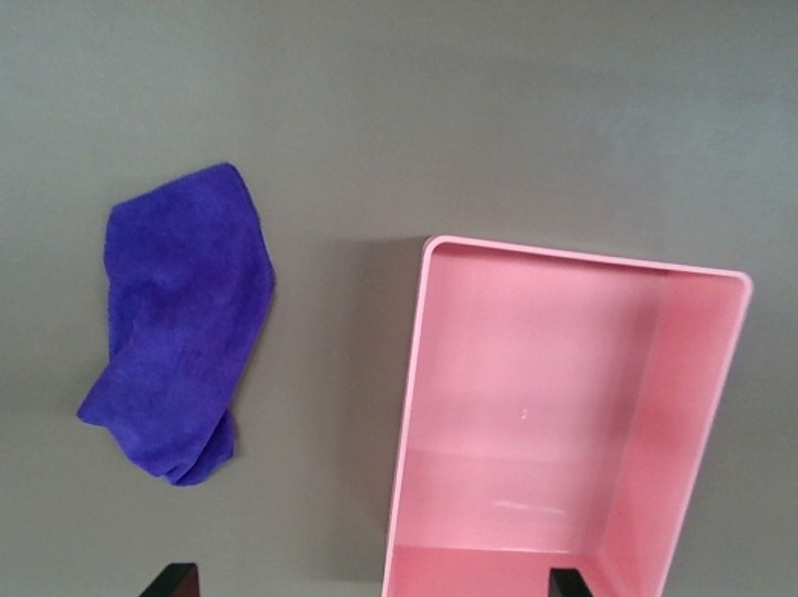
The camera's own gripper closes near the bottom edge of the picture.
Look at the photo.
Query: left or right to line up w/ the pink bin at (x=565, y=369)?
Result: right
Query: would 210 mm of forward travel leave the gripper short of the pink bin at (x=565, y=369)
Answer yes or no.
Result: yes
